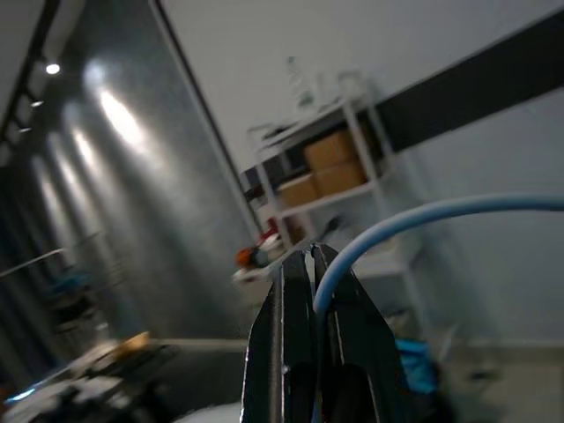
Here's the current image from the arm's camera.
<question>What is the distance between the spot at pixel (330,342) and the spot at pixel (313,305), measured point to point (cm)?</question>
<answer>0.9 cm</answer>
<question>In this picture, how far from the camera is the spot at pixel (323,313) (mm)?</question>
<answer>75 mm</answer>
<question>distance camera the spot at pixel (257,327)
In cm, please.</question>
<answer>7.5 cm</answer>
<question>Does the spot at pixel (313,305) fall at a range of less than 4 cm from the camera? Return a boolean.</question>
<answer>false</answer>
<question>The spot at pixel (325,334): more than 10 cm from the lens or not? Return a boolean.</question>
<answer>false</answer>
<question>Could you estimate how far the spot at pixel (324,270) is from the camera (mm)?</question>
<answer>81 mm</answer>
